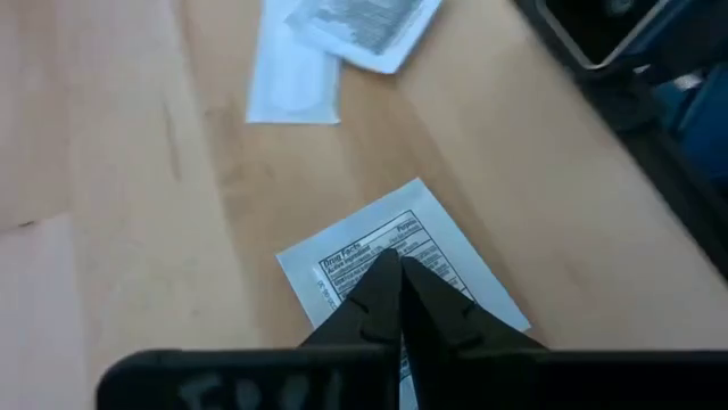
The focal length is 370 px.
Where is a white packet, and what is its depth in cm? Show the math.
Position in the image: (294, 87)
Edges: (256, 62), (339, 62)
Apparent size = 339 - 256 = 83 px
Physical size ≈ 3.0 cm
Distance from the camera = focal length × physical size / apparent size = 370 × 3.0 / 83 = 13.4 cm
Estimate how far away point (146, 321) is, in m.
0.10
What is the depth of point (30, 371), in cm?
9.4
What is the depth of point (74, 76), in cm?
12.7
